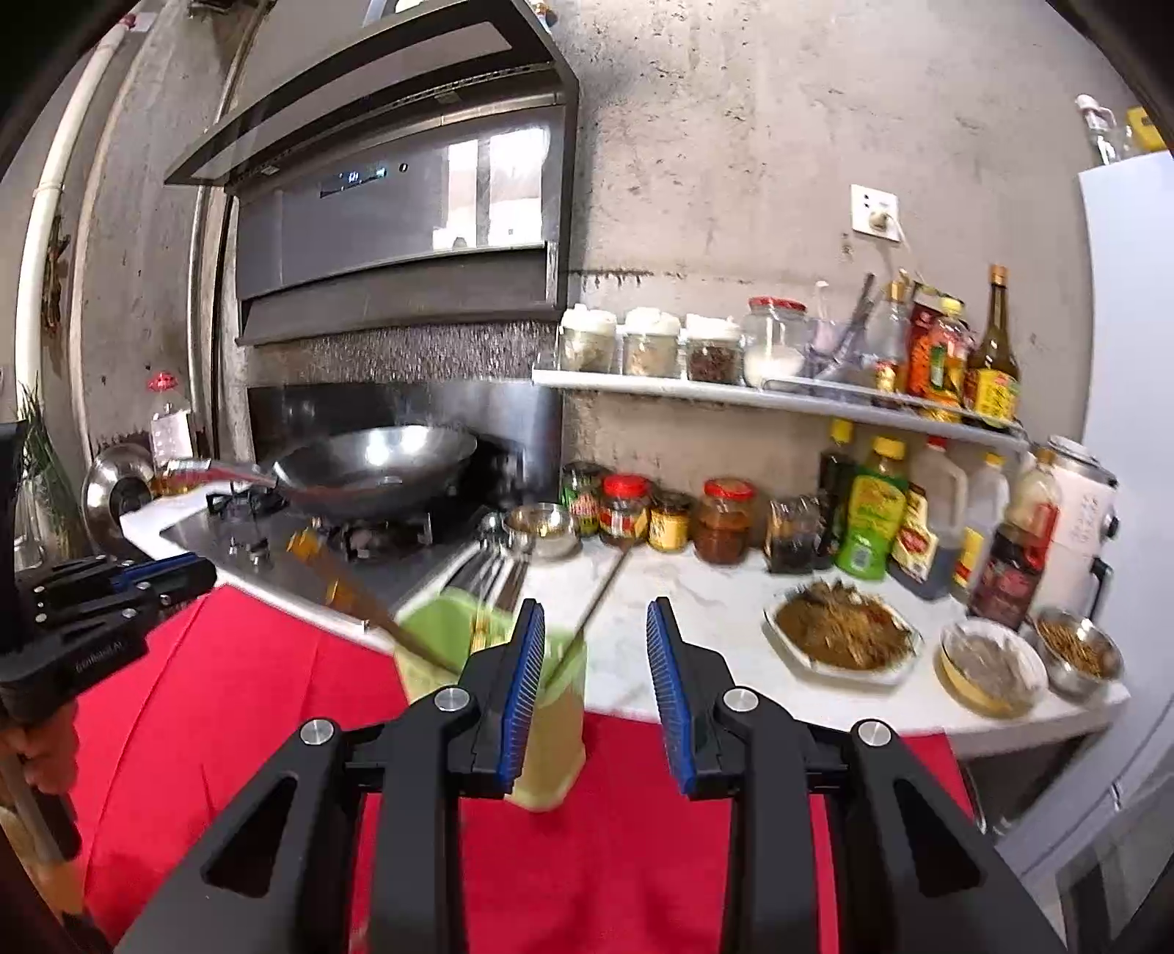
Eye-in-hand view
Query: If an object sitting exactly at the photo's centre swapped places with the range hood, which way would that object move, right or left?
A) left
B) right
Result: A)
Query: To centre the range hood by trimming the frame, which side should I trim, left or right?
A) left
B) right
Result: B)
